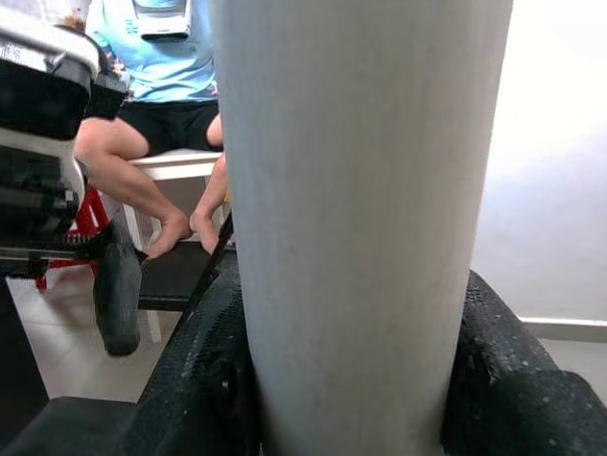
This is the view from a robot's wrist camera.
Of pixel (485, 313) and pixel (157, 15), which lies nearer to the camera?
Answer: pixel (485, 313)
Is pixel (430, 102) more in the foreground than pixel (9, 34)?
Answer: yes
Estimate the distance from the camera to pixel (268, 387). (in cm)
Answer: 6.2 cm
Taking depth into account, what's the distance between pixel (408, 387) and pixel (430, 102) (cm)?
Answer: 4.1 cm
what is distance of pixel (408, 387) to the camera
(in cm)
Answer: 5.7 cm
Please report the distance between the lens and pixel (190, 371). (in cm)
Answer: 5.9 cm
What distance separates pixel (268, 387) from pixel (157, 15) (cm)?
Answer: 112.2 cm
